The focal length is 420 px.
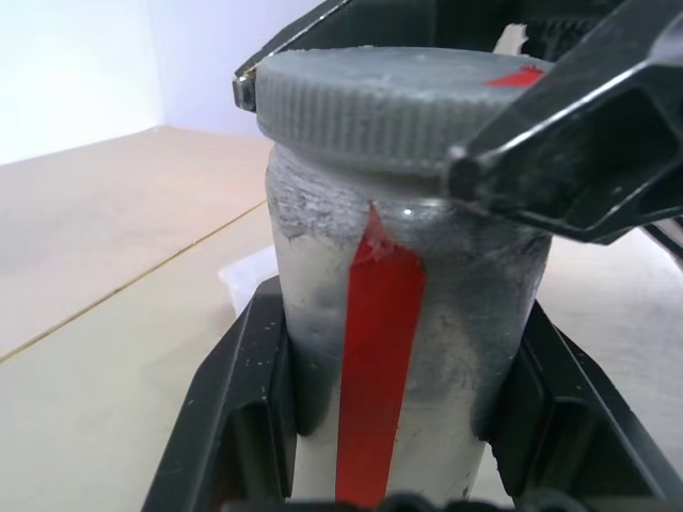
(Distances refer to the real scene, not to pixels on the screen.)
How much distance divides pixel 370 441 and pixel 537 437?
0.081ft

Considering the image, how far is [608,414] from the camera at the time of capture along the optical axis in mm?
56

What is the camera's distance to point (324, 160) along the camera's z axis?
52mm

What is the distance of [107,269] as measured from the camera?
28.2 cm

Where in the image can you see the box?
(247, 286)

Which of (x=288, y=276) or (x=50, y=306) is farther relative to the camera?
(x=50, y=306)

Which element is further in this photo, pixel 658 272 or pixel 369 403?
pixel 658 272

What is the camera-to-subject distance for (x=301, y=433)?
76 mm

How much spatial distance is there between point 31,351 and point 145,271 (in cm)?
8.6

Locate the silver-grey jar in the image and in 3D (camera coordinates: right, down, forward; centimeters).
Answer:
(310,267), at (-0.4, 0.1, 5.8)

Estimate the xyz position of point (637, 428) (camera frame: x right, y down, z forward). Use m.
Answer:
(0.040, 0.023, 0.056)

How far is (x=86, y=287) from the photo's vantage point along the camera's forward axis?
26.0 cm

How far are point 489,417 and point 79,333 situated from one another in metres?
0.223

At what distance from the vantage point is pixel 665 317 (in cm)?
24.7

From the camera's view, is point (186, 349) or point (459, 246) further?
point (186, 349)

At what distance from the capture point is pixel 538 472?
63mm

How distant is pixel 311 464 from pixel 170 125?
799 mm

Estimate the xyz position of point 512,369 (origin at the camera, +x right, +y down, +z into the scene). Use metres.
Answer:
(0.027, 0.018, 0.066)

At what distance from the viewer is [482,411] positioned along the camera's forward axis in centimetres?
6.8
